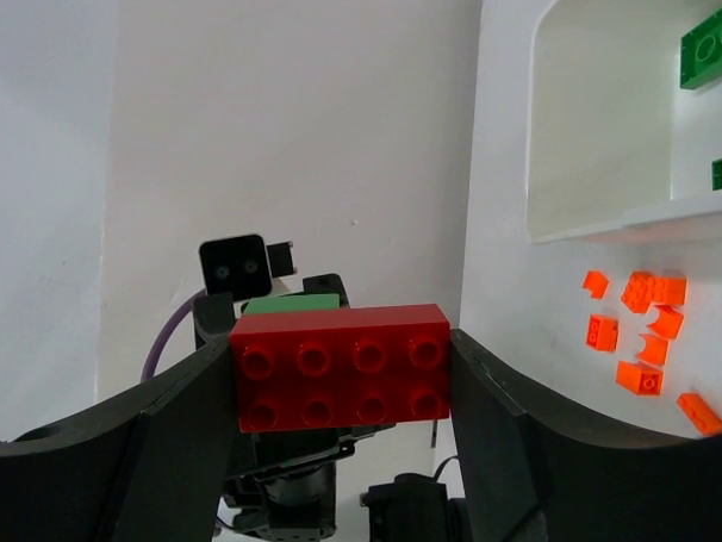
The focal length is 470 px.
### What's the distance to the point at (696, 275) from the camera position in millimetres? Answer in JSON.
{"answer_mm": 269}

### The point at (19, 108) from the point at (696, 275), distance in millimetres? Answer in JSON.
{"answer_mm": 895}

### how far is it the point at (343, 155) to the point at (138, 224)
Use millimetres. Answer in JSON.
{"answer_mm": 336}

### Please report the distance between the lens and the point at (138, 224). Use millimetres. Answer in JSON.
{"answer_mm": 726}

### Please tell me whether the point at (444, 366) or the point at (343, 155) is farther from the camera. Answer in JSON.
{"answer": "point at (343, 155)"}

